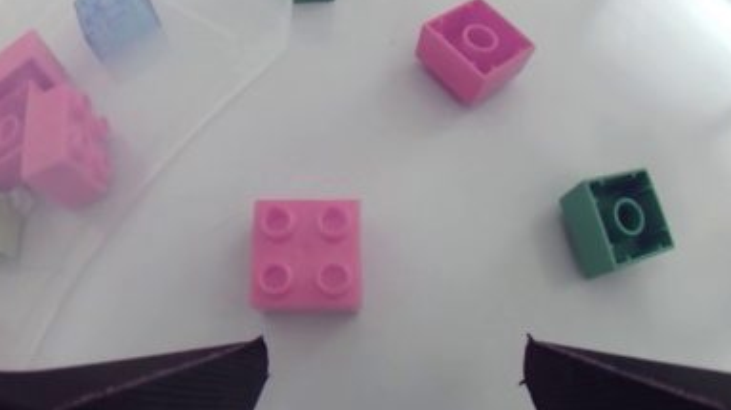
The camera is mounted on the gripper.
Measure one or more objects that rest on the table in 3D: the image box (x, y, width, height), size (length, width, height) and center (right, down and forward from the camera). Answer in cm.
- dark green toy brick: [559, 170, 115, 108], [3.8, 3.1, 2.3], [8.7, 0.6, 13.5] cm

